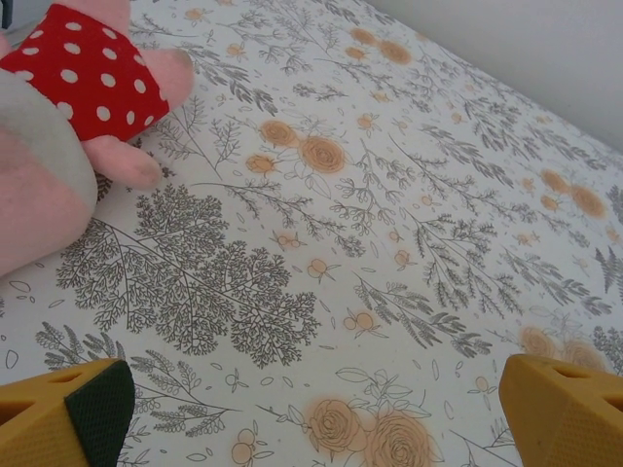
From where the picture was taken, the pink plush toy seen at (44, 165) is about eighteen centimetres away.
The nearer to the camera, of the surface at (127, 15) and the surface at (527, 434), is the surface at (527, 434).
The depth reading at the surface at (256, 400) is twenty-one centimetres.
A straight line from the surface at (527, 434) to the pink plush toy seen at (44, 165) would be twenty-one centimetres long.
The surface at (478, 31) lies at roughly fifty centimetres from the camera.
